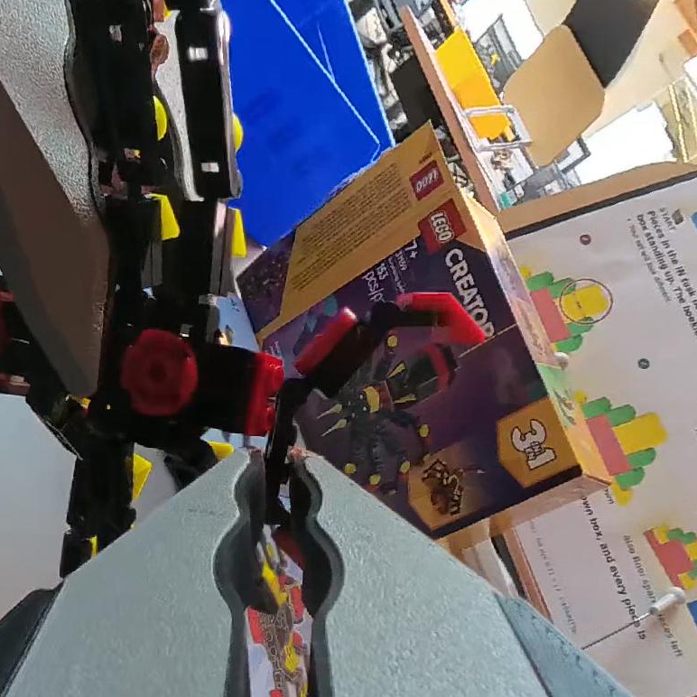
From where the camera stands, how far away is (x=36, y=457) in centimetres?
24.1

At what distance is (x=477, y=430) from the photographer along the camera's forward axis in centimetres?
34.3

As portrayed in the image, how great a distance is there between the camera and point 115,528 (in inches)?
6.08

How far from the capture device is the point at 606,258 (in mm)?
479

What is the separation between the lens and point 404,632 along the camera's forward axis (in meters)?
0.085

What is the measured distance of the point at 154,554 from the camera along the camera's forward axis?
0.097 m

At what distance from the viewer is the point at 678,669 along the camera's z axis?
0.363 metres

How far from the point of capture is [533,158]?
236.6 cm
